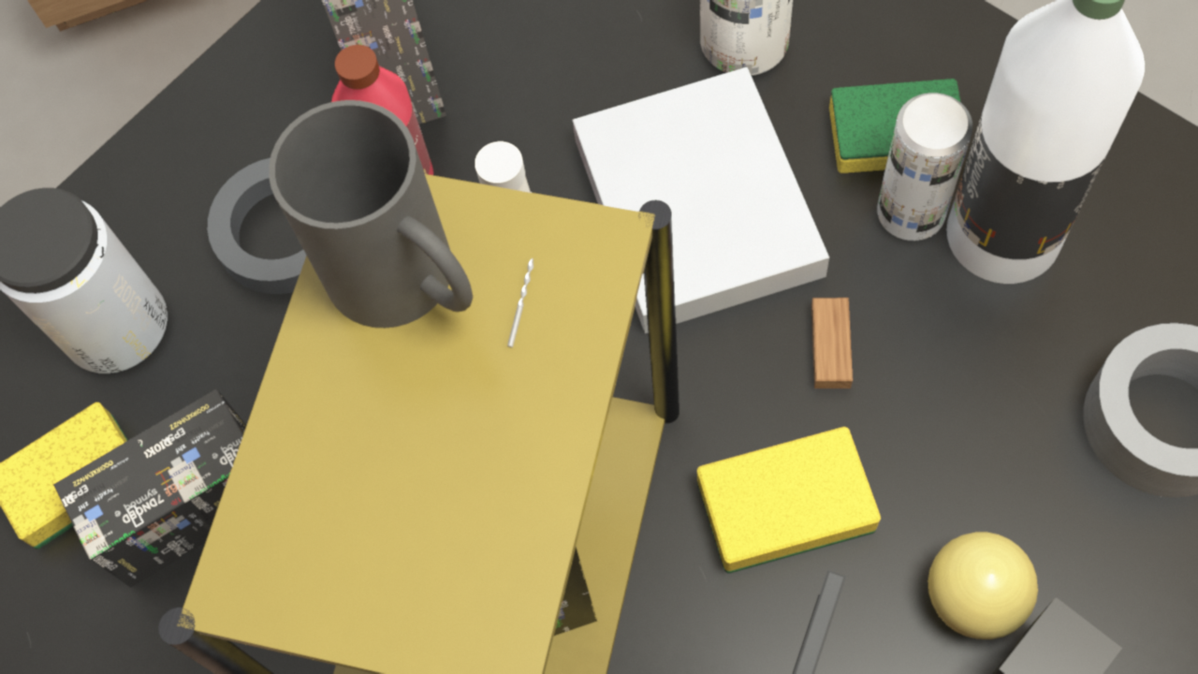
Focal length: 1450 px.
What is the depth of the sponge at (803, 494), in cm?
102.9
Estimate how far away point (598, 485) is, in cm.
106.5
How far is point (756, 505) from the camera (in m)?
1.028
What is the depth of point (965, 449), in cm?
106.7
